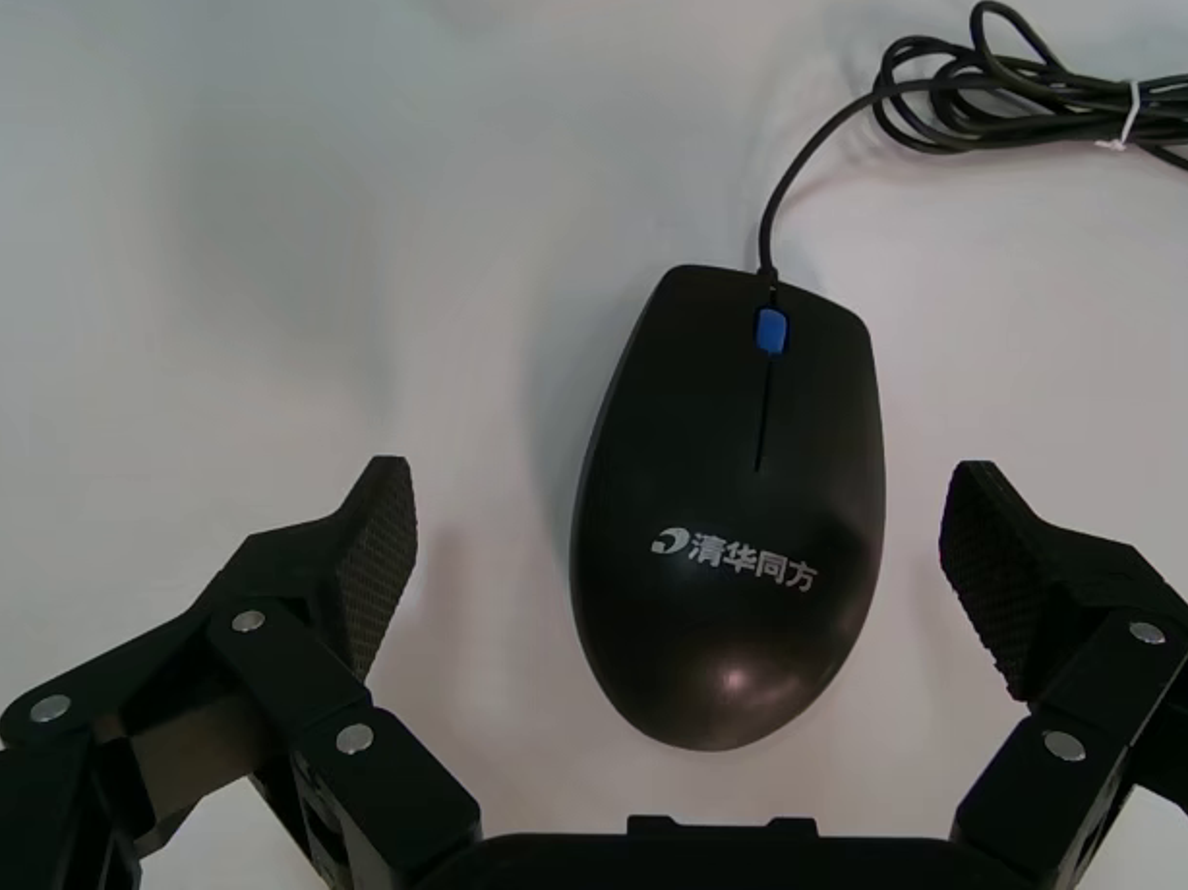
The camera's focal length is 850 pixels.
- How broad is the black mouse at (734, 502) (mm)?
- 61 millimeters.
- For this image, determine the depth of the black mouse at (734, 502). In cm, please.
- 16.3 centimeters.
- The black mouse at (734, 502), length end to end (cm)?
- 10.7 centimeters.
